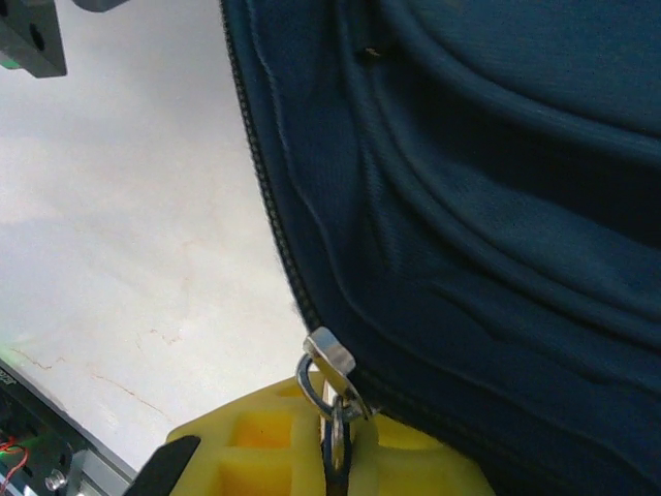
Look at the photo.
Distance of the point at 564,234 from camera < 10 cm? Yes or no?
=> No
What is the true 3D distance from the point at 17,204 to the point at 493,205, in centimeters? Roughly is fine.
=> 29 cm
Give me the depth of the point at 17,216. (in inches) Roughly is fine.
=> 10 in
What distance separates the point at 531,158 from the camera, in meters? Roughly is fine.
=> 0.13 m
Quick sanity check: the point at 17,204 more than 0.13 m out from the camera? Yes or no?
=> Yes
